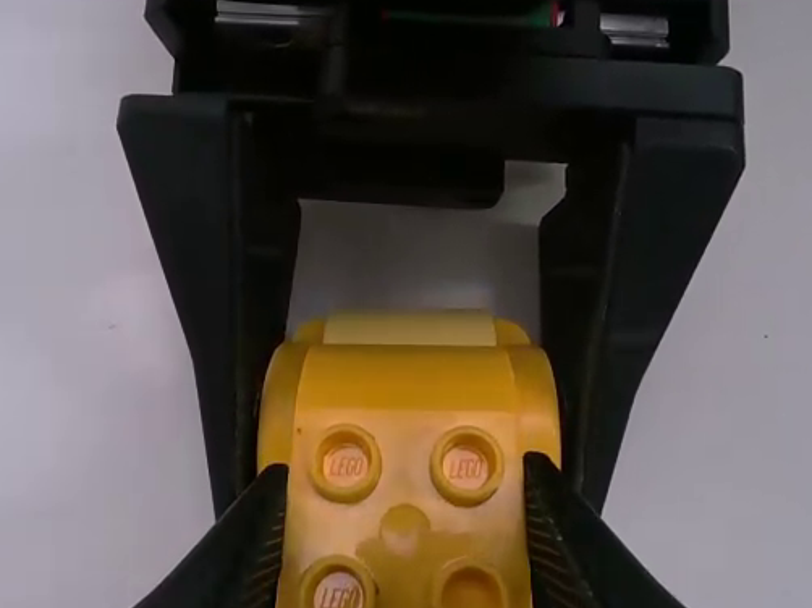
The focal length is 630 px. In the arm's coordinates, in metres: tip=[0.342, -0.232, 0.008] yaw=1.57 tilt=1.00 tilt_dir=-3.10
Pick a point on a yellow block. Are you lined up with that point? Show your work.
Yellow block: pixel (405, 421)
Where the gripper would land if lowered vertically: (405, 495)
Gap right in the picture: about 0.001 m
Gap up in the picture: about 0.008 m
Picture right, in the arm's axes = (cos(yaw), sin(yaw)) = (cos(1.57), sin(1.57)) = (0.001, 1.000)
Picture up, in the arm's axes = (-sin(yaw), cos(yaw)) = (-1.000, 0.001)
Move = gap right * picture right + gap up * picture up = 0.001 * (0.001, 1.000) + 0.008 * (-1.000, 0.001) = (-0.008, 0.001) m
Target = tip + move = (0.342, -0.232) + (-0.008, 0.001) = (0.334, -0.231) m
Length of the move = sqrt((-0.008)^2 + 0.001^2) = 0.008 m
Lined up (within 0.02 m)? 0.008 < 0.02, so yes
